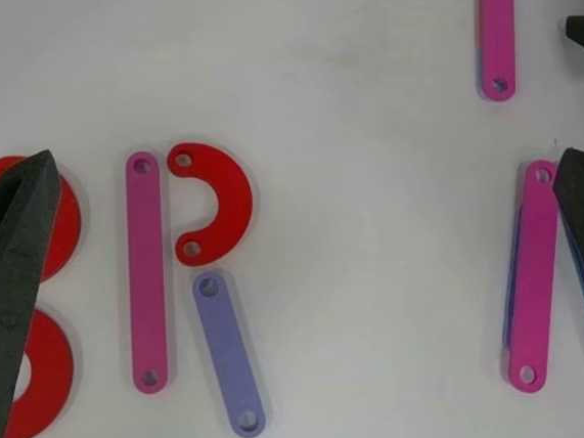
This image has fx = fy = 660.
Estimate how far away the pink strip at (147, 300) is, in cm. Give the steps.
True size ≈ 13.0 cm
Endpoints: (143, 151), (151, 393)
Size in pixels = √((151 - 143)² + (393 - 151)²) = 242 px
Distance from the camera = focal length · true size / size in pixels = 660 · 13.0 / 242 = 35.5 cm
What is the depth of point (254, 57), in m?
0.397
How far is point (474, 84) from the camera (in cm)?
40.3
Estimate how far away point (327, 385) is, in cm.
34.8
